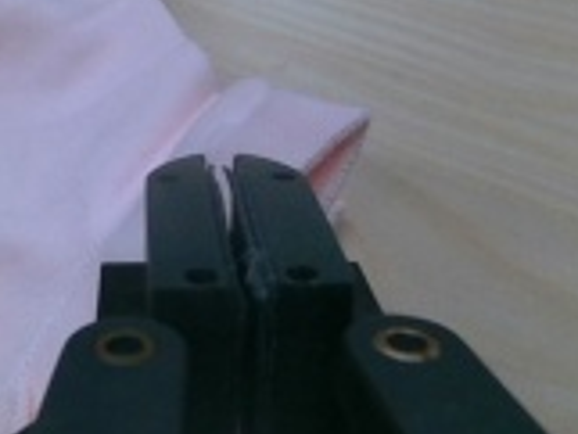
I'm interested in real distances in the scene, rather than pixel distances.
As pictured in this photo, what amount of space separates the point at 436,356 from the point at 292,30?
152 mm

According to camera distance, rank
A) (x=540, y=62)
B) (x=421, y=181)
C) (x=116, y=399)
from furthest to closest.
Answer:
(x=540, y=62) → (x=421, y=181) → (x=116, y=399)

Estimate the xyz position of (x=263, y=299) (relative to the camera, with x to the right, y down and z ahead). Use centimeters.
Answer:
(-0.3, 0.8, 8.1)

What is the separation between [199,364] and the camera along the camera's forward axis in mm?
80

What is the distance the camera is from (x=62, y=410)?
0.06 m

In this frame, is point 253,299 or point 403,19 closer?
point 253,299

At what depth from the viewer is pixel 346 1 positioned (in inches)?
8.56

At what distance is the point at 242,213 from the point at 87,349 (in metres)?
0.03

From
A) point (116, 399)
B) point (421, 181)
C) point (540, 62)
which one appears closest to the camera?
point (116, 399)

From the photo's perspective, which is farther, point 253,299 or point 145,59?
point 145,59

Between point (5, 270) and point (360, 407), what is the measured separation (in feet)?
0.36

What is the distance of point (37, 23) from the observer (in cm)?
19.1

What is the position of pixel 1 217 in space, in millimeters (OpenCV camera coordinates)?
(-64, 0, 167)

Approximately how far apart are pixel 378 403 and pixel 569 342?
9.5 centimetres

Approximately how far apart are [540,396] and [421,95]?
0.254 ft

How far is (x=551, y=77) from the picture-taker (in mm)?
195

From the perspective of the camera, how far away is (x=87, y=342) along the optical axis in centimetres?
7.0

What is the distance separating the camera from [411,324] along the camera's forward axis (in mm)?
77

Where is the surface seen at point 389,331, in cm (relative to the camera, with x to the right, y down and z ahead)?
(0.9, 1.1, 7.6)

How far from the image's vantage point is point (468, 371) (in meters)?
0.07

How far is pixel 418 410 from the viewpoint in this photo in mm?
66

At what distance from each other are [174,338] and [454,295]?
0.315 feet
